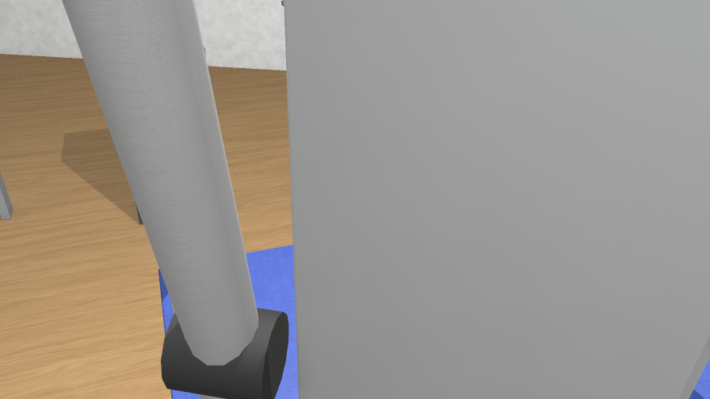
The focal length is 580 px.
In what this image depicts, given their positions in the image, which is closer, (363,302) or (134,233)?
(363,302)

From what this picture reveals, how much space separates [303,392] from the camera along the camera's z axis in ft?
1.79

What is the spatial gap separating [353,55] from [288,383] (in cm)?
49.2

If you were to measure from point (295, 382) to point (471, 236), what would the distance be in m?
0.44

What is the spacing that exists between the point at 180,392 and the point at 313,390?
0.812ft

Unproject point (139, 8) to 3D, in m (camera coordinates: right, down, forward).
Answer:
(-0.107, -0.095, 0.289)

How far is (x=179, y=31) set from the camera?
1.016 feet

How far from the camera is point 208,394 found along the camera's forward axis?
1.732 feet

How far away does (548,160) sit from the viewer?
0.31 m

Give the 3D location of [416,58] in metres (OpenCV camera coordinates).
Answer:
(0.034, -0.079, 0.323)

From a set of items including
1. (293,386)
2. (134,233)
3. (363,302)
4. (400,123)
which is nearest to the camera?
(400,123)

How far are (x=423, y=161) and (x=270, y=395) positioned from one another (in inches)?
11.89

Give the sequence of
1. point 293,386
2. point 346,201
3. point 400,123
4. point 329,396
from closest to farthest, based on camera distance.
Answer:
point 400,123, point 346,201, point 329,396, point 293,386

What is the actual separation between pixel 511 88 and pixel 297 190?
18.3 cm

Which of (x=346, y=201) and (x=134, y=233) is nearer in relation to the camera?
(x=346, y=201)

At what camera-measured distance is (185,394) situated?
699mm

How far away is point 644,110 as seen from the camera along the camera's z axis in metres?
0.27

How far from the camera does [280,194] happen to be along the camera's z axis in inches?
98.92

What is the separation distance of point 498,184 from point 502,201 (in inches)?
0.41

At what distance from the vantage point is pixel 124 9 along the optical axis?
28.6 cm

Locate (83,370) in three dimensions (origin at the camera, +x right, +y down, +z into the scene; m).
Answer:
(-0.782, 0.492, 1.677)

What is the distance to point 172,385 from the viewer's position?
0.53m
